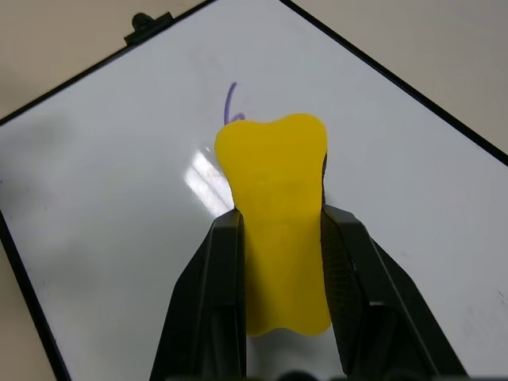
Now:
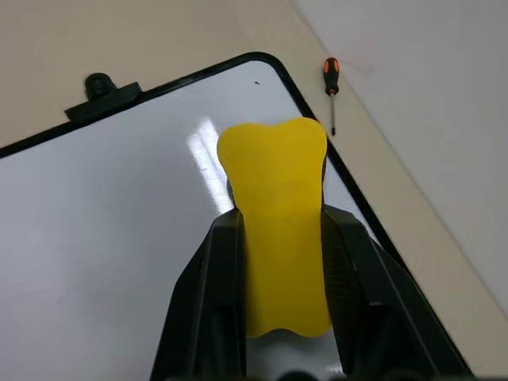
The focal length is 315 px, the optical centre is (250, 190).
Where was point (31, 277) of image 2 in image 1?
[131, 141]
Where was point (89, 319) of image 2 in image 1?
[178, 153]
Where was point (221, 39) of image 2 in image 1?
out of view
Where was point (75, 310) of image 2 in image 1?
[168, 151]
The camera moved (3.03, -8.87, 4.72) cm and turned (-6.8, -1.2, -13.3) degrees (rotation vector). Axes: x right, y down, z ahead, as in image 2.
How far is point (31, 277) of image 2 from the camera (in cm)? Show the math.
Same point in image 1: (131, 141)
Lens distortion: small
With the camera's turn undone = (131, 141) rotated by (6.8, 1.2, 13.3) degrees = (154, 76)
Disparity in y = 76 - 277 = -201 px
Pixels from centre = 76 - 190 = -114 px
Depth = (focal length · move down - pixels from centre · move ahead) / disparity = (315 · (-8.87) - (-114) · 4.72) / (-201) = (-2794.05 - (-538.08)) / (-201) = -2255.97 / (-201) = 11.2 cm
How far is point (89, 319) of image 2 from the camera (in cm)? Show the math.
Same point in image 1: (178, 153)
Lens distortion: small
With the camera's turn undone = (178, 153) rotated by (6.8, 1.2, 13.3) degrees = (198, 100)
Disparity in y = 100 - 319 = -219 px
Pixels from centre = 100 - 190 = -90 px
Depth = (focal length · move down - pixels from centre · move ahead) / disparity = (315 · (-8.87) - (-90) · 4.72) / (-219) = (-2794.05 - (-424.8)) / (-219) = -2369.25 / (-219) = 10.8 cm
